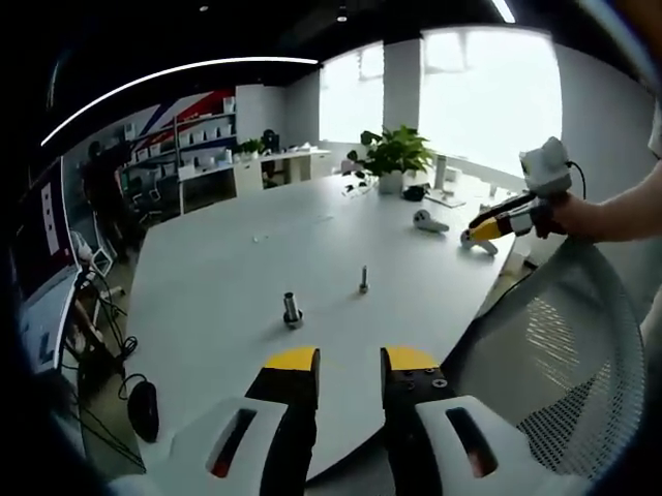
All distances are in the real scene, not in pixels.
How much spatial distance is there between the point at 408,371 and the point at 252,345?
0.315 meters

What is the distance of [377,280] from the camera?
473mm

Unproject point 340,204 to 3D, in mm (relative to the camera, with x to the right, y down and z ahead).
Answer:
(-22, -205, 910)

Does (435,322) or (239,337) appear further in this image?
(435,322)

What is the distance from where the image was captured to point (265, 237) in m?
0.651

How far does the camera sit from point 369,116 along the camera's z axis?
126.54 inches

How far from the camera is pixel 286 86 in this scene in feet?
14.950

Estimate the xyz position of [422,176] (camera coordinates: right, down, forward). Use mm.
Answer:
(487, -488, 1280)

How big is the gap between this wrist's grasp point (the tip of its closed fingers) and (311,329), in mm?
253

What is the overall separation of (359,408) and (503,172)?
110.23 inches

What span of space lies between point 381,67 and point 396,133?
9.812 feet

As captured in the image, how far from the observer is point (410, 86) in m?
2.216

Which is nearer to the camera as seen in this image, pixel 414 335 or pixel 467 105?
pixel 414 335

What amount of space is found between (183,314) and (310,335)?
0.284 meters

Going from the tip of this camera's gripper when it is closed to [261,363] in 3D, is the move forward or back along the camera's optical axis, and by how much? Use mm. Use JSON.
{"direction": "forward", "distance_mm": 167}

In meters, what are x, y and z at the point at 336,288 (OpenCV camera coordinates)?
(-0.019, 0.075, 0.451)

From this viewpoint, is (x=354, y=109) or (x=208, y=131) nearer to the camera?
(x=354, y=109)

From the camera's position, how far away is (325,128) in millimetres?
4099

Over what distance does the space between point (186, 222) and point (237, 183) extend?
7.359 ft

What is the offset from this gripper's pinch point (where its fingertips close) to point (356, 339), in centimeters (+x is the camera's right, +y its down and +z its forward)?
(1.9, 9.1, 21.5)

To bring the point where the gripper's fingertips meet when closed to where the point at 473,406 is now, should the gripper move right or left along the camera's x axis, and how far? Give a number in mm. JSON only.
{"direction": "right", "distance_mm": 46}

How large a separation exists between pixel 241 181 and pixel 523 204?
3182mm

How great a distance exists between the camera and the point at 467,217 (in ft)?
2.747

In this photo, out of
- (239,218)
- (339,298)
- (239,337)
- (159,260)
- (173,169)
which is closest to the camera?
(239,337)

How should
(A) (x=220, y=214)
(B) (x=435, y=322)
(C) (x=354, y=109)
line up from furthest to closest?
(C) (x=354, y=109) → (A) (x=220, y=214) → (B) (x=435, y=322)

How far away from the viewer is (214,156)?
283.4 centimetres

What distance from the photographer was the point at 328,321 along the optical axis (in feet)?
1.223
